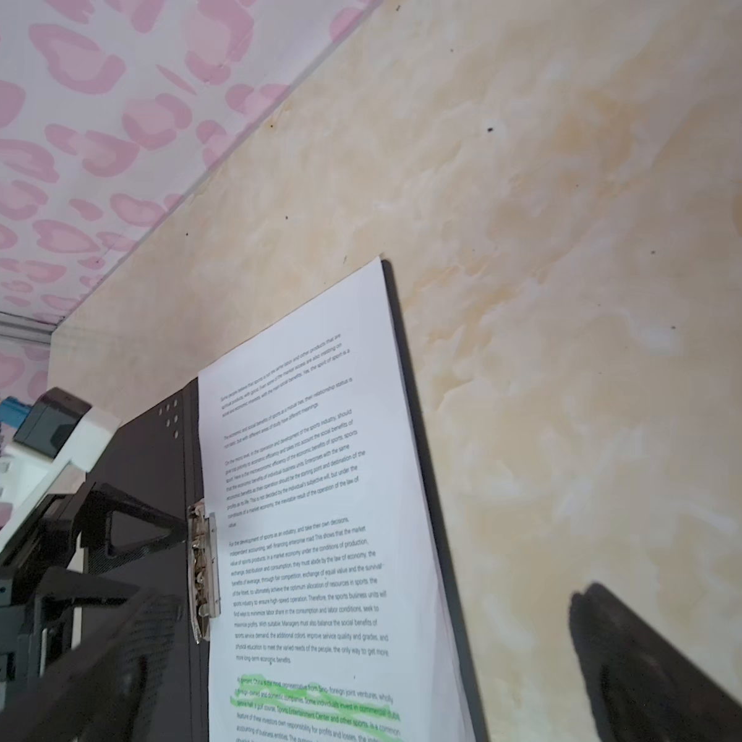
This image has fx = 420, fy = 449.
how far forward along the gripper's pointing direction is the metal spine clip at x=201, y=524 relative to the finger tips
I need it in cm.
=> 19.6
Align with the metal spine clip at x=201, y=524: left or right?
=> left
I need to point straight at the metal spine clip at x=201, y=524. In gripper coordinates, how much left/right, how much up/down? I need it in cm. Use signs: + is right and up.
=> (-13.7, -17.5)
